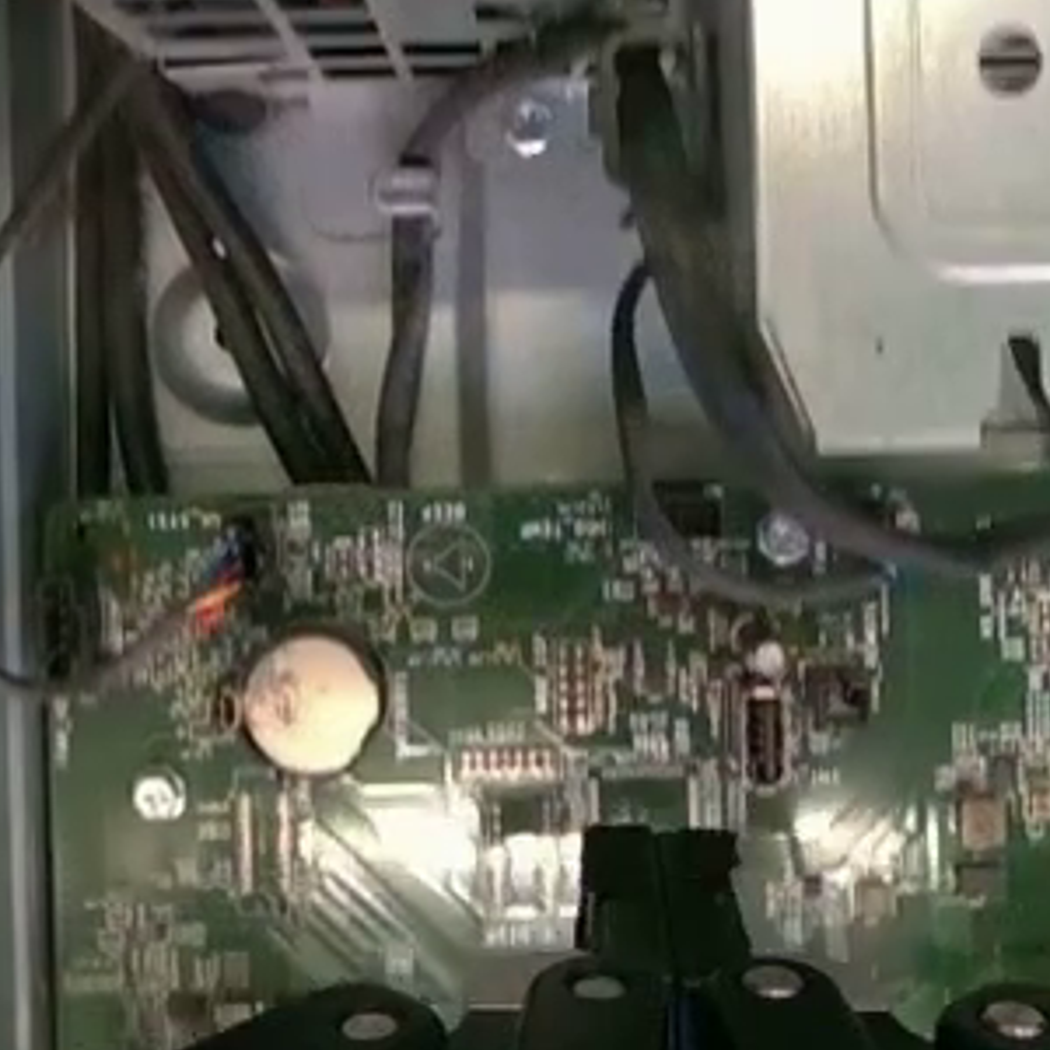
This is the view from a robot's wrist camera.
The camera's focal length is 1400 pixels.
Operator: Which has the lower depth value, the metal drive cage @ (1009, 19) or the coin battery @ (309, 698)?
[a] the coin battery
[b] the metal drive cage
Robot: [b] the metal drive cage
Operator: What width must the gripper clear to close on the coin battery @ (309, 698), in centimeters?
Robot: 2.0 centimeters
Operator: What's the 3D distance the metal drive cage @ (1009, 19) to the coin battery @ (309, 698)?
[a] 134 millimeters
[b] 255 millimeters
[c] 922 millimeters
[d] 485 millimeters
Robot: [a] 134 millimeters
